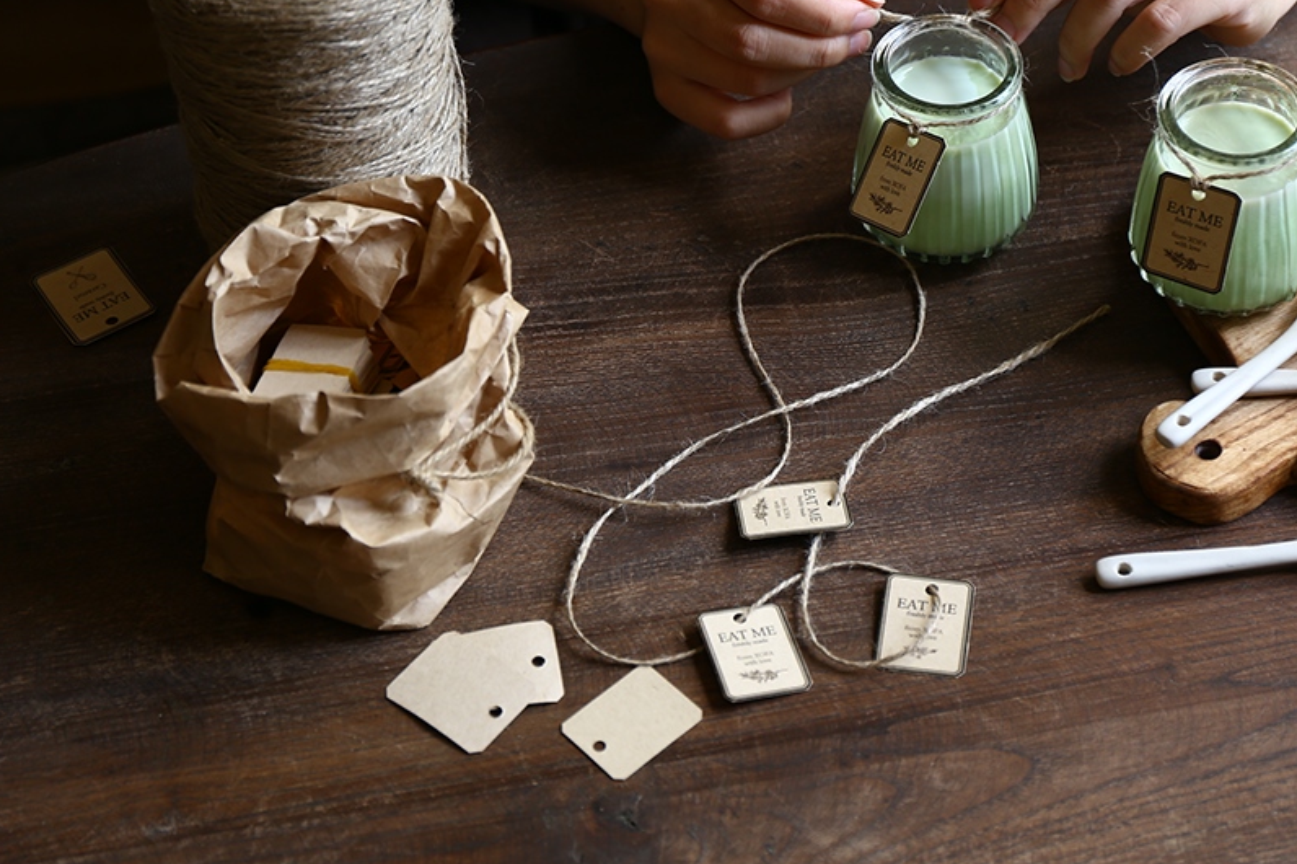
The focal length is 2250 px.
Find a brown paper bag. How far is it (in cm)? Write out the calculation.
Location: (354, 455)
Endpoints: (339, 615), (373, 181)
Size in pixels = sqrt((373 - 339)**2 + (615 - 181)**2) = 435 px
Real size ~ 14.3 cm
Depth = focal length * real size / size in pixels = 2250 * 14.3 / 435 = 74.0 cm
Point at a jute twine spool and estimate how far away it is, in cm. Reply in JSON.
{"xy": [305, 31], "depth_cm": 77.0}
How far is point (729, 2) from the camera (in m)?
0.867
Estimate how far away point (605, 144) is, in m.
0.916
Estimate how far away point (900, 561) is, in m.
0.762
